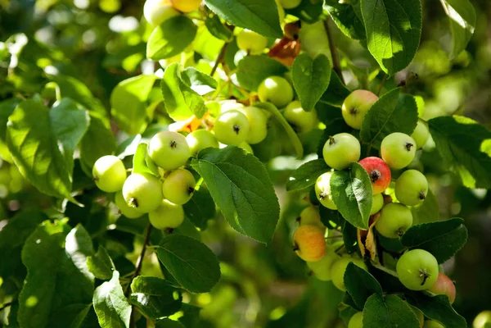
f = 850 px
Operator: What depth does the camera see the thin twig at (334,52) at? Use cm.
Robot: 72.1
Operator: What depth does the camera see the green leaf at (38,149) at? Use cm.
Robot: 68.0
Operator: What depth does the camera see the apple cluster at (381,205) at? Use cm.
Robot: 61.8
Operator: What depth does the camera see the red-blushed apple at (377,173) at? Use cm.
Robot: 59.3
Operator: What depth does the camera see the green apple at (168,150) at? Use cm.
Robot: 60.2
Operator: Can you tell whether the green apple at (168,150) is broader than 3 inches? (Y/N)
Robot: N.
